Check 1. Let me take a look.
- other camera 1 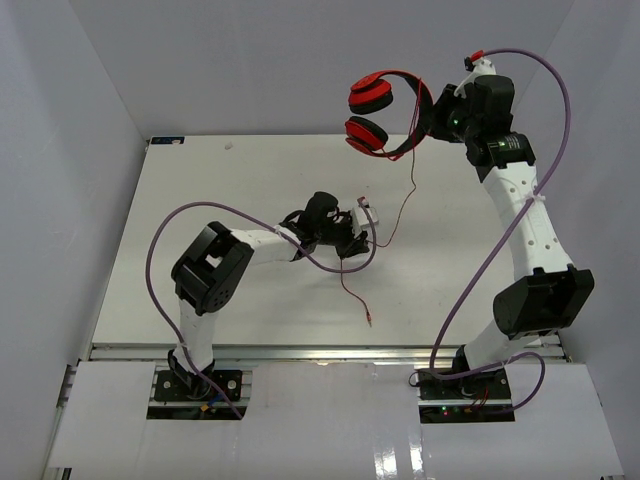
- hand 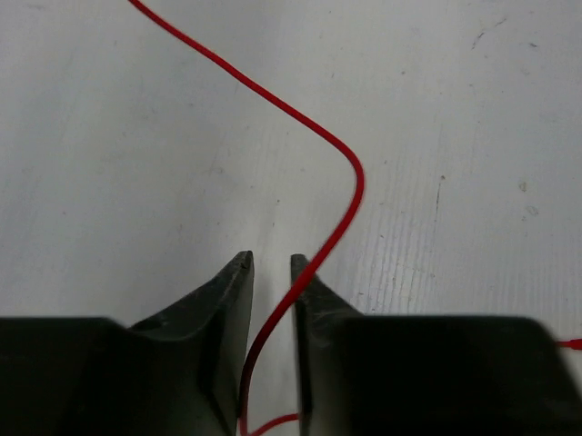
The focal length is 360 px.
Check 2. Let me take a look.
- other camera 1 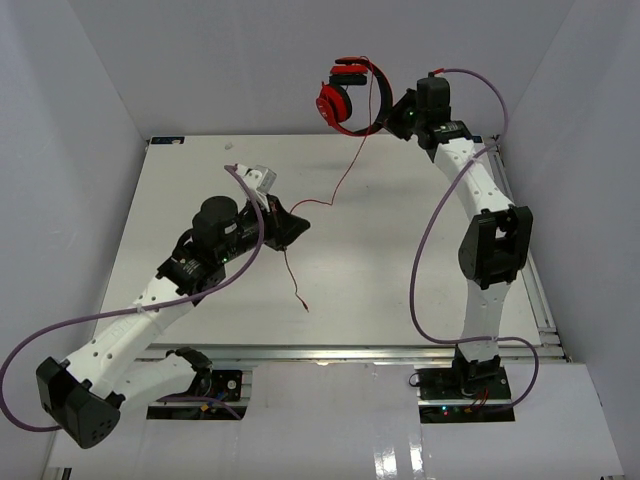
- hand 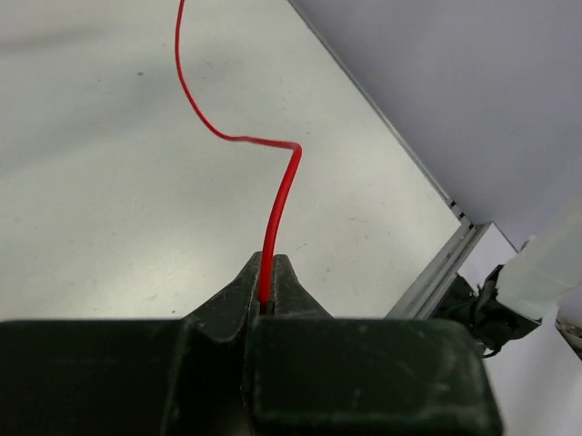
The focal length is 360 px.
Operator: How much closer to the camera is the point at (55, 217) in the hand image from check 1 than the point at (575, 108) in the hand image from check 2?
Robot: 35.9cm
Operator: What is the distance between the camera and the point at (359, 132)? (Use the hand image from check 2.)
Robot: 66.1cm
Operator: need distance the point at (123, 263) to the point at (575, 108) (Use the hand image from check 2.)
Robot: 69.5cm
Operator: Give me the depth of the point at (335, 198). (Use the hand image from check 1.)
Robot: 20.5cm
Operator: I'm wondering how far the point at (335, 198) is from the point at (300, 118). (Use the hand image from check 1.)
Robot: 5.4cm
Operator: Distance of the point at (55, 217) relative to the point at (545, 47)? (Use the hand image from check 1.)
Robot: 31.9cm
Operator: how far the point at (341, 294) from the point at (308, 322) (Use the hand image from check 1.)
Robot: 11.6cm
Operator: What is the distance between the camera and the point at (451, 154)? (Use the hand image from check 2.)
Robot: 71.5cm
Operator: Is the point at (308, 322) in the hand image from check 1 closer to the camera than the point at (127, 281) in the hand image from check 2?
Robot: yes
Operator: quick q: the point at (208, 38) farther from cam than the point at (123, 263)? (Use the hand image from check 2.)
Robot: yes
